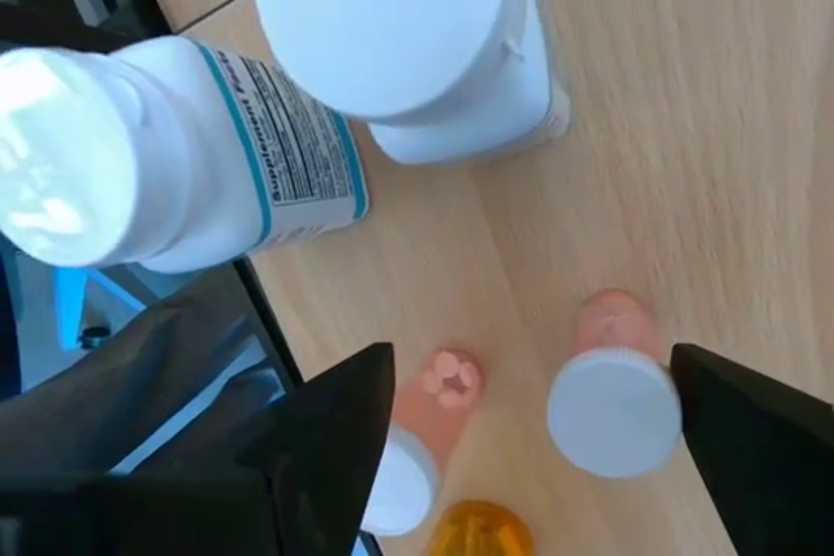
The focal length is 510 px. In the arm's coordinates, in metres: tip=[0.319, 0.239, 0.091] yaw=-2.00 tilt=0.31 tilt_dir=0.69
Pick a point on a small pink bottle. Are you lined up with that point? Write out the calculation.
Small pink bottle: pixel (438, 398)
Where the gripper would land: (573, 295)
Gap right in the picture ≈ -0.040 m
Gap up in the picture ≈ -0.034 m
Picture right, in the arm's axes = (cos(yaw), sin(yaw)) = (cos(-2.00), sin(-2.00)) = (-0.416, -0.909)
Picture up, in the arm's axes = (-sin(yaw), cos(yaw)) = (0.909, -0.416)
Move = gap right × picture right + gap up × picture up = -0.040 × (-0.416, -0.909) + (-0.034) × (0.909, -0.416) = (-0.014, 0.051) m
Target = tip + move = (0.319, 0.239) + (-0.014, 0.051) = (0.305, 0.290) m
Distance to move = √((-0.014)² + 0.051²) = 0.053 m
Lined up (within 0.02 m)? 0.053 ≥ 0.02, so no
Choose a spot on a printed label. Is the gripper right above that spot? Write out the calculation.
Printed label: pixel (297, 139)
Where the gripper would land: (573, 295)
Gap right in the picture ≈ -0.069 m
Gap up in the picture ≈ 0.048 m
Picture right, in the arm's axes = (cos(yaw), sin(yaw)) = (cos(-2.00), sin(-2.00)) = (-0.416, -0.909)
Picture up, in the arm's axes = (-sin(yaw), cos(yaw)) = (0.909, -0.416)
Move = gap right × picture right + gap up × picture up = -0.069 × (-0.416, -0.909) + 0.048 × (0.909, -0.416) = (0.072, 0.043) m
Target = tip + move = (0.319, 0.239) + (0.072, 0.043) = (0.391, 0.282) m
Distance to move = √(0.072² + 0.043²) = 0.084 m
Lined up (within 0.02 m)? 0.084 ≥ 0.02, so no
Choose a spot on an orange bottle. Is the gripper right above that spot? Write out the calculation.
Orange bottle: pixel (614, 407)
Where the gripper would land: (573, 295)
Gap right in the picture ≈ 0.017 m
Gap up in the picture ≈ -0.006 m
Picture right, in the arm's axes = (cos(yaw), sin(yaw)) = (cos(-2.00), sin(-2.00)) = (-0.416, -0.909)
Picture up, in the arm's axes = (-sin(yaw), cos(yaw)) = (0.909, -0.416)
Move = gap right × picture right + gap up × picture up = 0.017 × (-0.416, -0.909) + (-0.006) × (0.909, -0.416) = (-0.013, -0.013) m
Target = tip + move = (0.319, 0.239) + (-0.013, -0.013) = (0.306, 0.226) m
Distance to move = √((-0.013)² + (-0.013)²) = 0.018 m
Lined up (within 0.02 m)? 0.018 < 0.02, so yes
